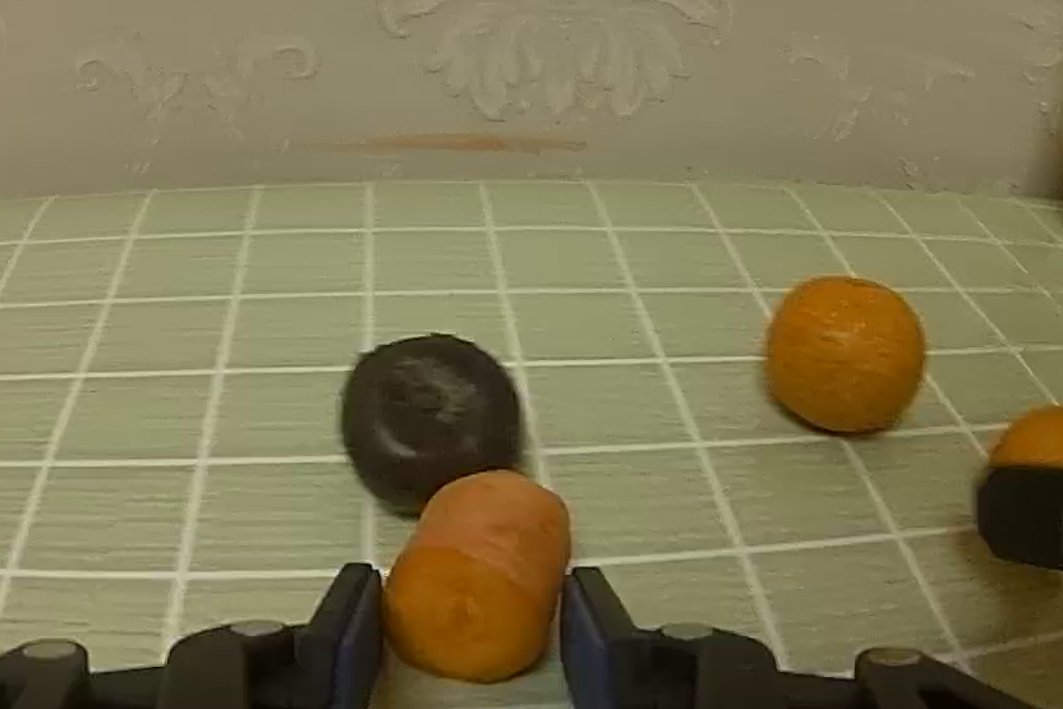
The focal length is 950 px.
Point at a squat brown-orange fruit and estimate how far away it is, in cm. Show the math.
Position in the image: (841, 340)
Edges: (841, 431), (848, 277)
Size in pixels = √((848 - 841)² + (431 - 277)²) = 154 px
Actual size ≈ 3.7 cm
Depth = focal length × actual size / size in pixels = 950 × 3.7 / 154 = 22.8 cm
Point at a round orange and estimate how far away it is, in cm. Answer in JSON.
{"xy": [1047, 432], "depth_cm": 18.3}
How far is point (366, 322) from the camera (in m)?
0.258
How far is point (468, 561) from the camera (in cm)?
14.8
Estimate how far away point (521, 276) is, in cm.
27.9
